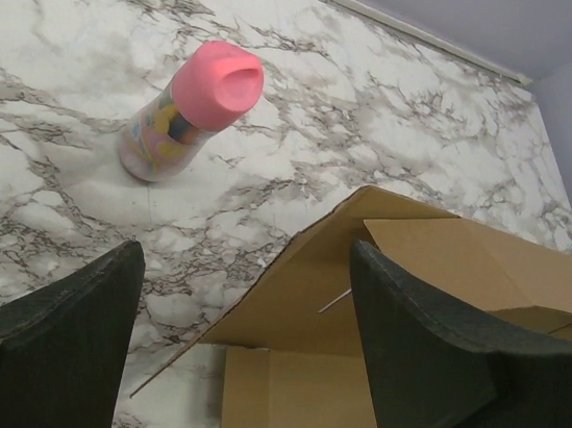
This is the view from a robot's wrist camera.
[request] How wide is the pink cap at (218, 79), so I know how far to open the claw?
[reply] About 4.9 cm
[request] Out of the pink cap at (218, 79) and the box, which one is the farther away?
[reply] The box
